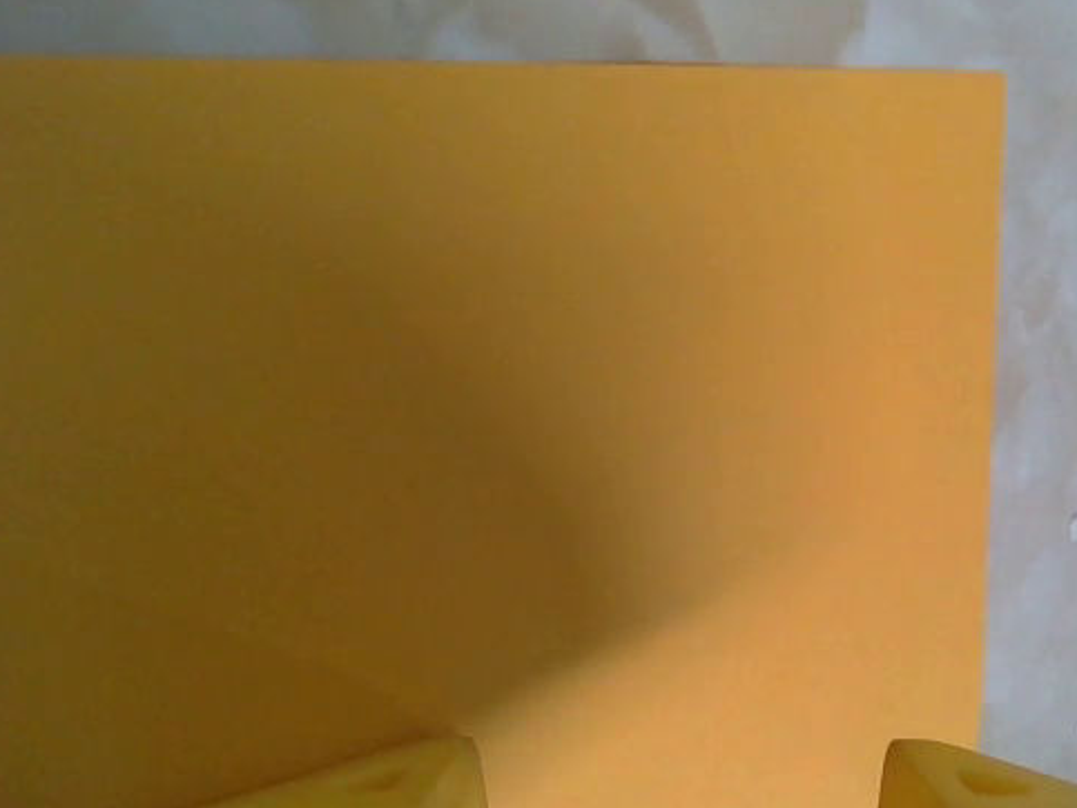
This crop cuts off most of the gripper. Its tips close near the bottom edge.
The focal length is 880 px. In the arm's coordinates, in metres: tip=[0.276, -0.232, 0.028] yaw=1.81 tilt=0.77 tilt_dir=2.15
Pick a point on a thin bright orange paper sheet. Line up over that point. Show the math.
Thin bright orange paper sheet: at (531, 409)
Spot straight below the gripper: (594, 727)
Error right in the picture ≈ -0.008 m
Error up in the picture ≈ 0.039 m
Picture right, in the arm's axes = (cos(yaw), sin(yaw)) = (cos(1.81), sin(1.81)) = (-0.237, 0.972)
Picture up, in the arm's axes = (-sin(yaw), cos(yaw)) = (-0.972, -0.237)
Move = error right × picture right + error up × picture up = -0.008 × (-0.237, 0.972) + 0.039 × (-0.972, -0.237) = (-0.036, -0.017) m
Goal = tip + move = (0.276, -0.232) + (-0.036, -0.017) = (0.240, -0.249) m
Length of the move = √((-0.036)² + (-0.017)²) = 0.040 m
Lined up before moving (within 0.02 m)? 0.040 ≥ 0.02, so no
